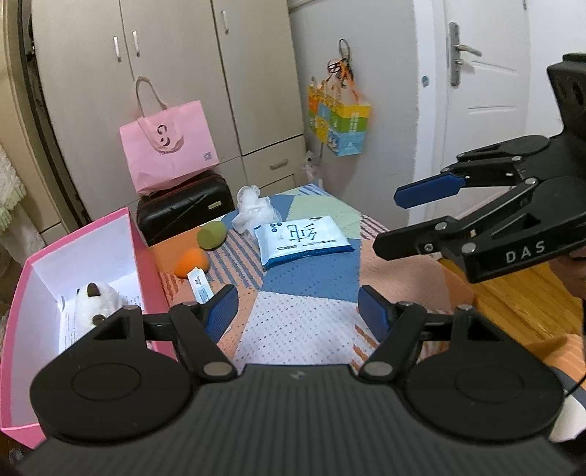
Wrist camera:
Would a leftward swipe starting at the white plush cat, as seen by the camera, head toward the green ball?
no
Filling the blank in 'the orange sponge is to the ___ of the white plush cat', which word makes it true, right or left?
right
